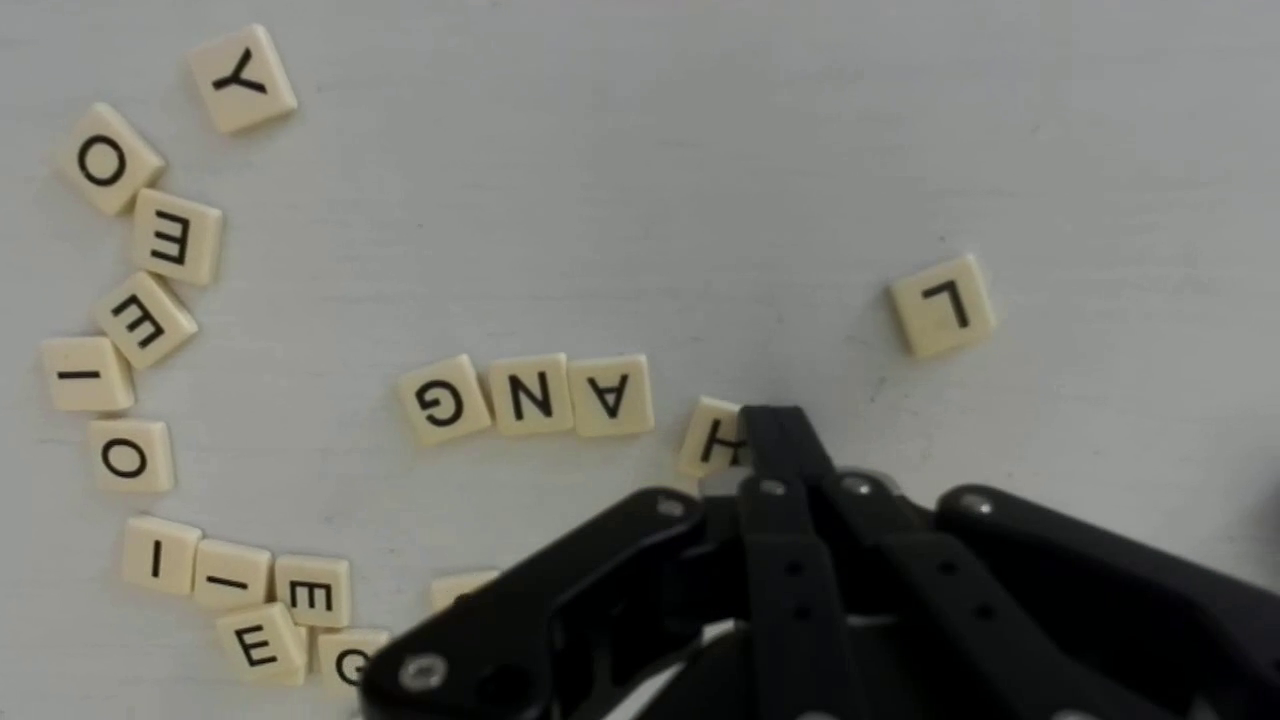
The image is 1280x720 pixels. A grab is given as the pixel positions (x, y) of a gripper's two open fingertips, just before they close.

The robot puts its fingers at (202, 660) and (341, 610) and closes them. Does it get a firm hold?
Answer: Yes

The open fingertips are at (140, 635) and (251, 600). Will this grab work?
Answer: No

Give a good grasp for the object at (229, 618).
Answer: [[198, 643], [336, 612]]

